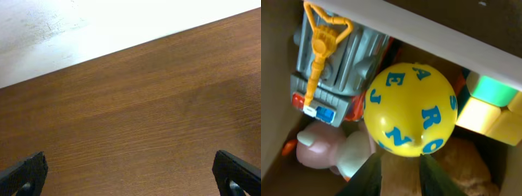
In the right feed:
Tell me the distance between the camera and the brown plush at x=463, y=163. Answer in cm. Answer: approximately 12.3 centimetres
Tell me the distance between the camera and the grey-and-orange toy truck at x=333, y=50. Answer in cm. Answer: approximately 9.2 centimetres
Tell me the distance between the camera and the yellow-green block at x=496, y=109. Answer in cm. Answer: approximately 11.1 centimetres
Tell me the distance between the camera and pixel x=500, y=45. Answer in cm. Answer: approximately 14.1 centimetres
